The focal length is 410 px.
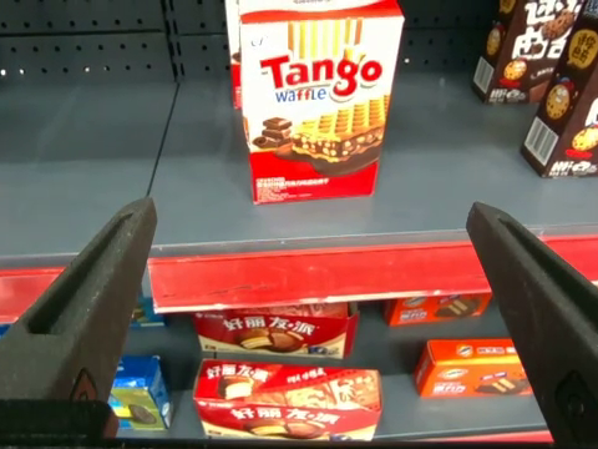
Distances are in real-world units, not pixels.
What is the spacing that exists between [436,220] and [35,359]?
281mm

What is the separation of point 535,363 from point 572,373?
13mm

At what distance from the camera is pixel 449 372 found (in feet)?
1.83

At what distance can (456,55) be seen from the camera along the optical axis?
495mm

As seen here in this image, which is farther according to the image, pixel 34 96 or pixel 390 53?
pixel 34 96

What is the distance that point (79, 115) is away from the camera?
0.41m

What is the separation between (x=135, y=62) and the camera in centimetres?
45.4

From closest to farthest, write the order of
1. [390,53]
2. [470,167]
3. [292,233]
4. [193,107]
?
[390,53] → [292,233] → [470,167] → [193,107]

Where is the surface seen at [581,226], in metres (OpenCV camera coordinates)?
(0.204, 0.001, 0.297)

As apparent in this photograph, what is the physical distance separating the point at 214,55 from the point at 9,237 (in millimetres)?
291

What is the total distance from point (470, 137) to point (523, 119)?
72 millimetres

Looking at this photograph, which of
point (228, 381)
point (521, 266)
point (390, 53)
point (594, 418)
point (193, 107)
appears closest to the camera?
point (594, 418)

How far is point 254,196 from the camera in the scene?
31.2 cm

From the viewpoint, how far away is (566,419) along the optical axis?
0.264 feet

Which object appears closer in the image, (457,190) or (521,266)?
(521,266)

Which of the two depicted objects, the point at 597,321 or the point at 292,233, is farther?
the point at 292,233

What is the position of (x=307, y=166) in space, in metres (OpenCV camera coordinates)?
(0.005, -0.043, 0.300)

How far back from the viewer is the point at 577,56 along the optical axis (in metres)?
0.30

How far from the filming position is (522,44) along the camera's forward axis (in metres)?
0.40

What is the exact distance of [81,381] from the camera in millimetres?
73

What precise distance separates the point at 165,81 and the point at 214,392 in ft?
1.23

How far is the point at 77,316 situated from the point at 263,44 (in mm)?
206

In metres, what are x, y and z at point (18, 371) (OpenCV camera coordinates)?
(-0.047, 0.024, 0.065)
